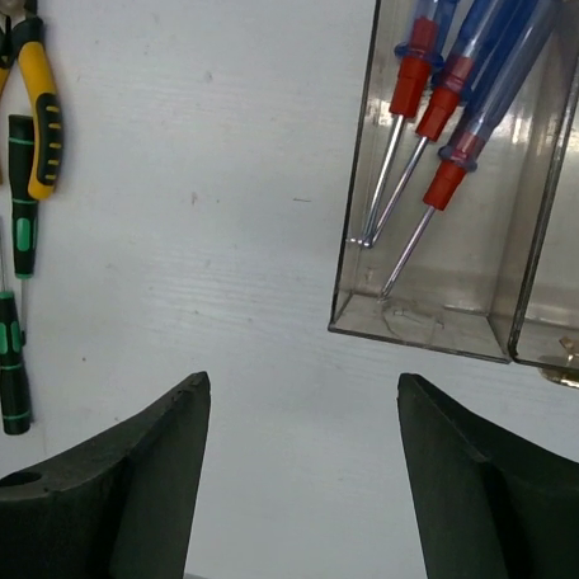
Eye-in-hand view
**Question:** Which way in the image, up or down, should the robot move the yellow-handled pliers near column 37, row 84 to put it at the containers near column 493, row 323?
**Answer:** down

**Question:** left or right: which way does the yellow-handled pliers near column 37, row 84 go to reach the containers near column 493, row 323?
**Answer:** right

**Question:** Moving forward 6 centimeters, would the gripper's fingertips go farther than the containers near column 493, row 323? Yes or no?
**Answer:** no

